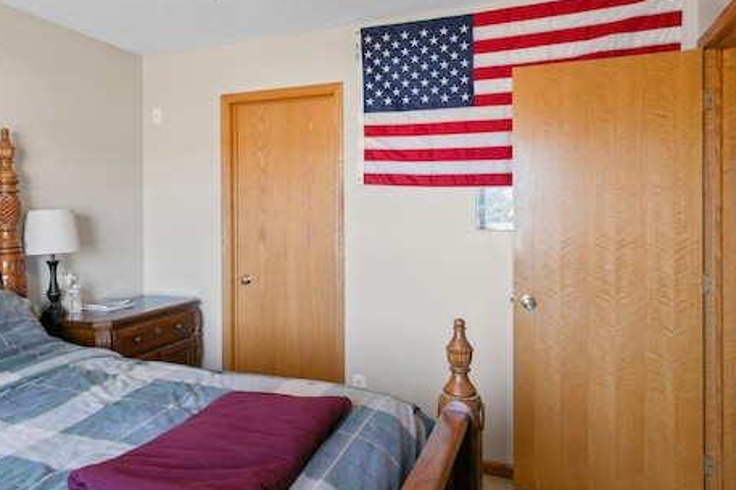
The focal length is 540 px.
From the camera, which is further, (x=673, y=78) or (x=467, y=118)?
(x=467, y=118)

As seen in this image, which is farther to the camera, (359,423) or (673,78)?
(673,78)

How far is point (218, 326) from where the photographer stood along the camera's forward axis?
356 centimetres

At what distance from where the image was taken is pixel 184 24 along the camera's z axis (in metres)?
3.03

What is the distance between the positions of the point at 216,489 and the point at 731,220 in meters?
2.42

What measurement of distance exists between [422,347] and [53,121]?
253 cm

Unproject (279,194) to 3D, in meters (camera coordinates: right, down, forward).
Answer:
(-0.58, -0.33, 3.40)

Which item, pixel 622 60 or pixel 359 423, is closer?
pixel 359 423

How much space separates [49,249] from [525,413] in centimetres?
257

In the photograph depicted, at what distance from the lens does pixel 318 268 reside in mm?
3346

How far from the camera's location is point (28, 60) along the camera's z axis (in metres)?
2.79

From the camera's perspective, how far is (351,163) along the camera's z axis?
10.5 feet

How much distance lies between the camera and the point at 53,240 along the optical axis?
106 inches

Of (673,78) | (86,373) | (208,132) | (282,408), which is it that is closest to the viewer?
(282,408)

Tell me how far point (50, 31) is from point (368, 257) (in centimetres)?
230

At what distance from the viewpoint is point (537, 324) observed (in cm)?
270

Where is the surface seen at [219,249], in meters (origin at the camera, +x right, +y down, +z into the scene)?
(-1.01, 0.03, 3.53)

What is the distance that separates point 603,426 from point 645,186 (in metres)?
1.12

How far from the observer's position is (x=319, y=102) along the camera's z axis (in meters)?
3.27

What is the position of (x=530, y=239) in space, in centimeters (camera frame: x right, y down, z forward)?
(77, -3, 268)

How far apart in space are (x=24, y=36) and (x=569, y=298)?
3190mm

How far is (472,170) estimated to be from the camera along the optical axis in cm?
294

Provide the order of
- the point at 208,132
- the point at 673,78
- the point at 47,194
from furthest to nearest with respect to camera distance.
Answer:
the point at 208,132, the point at 47,194, the point at 673,78
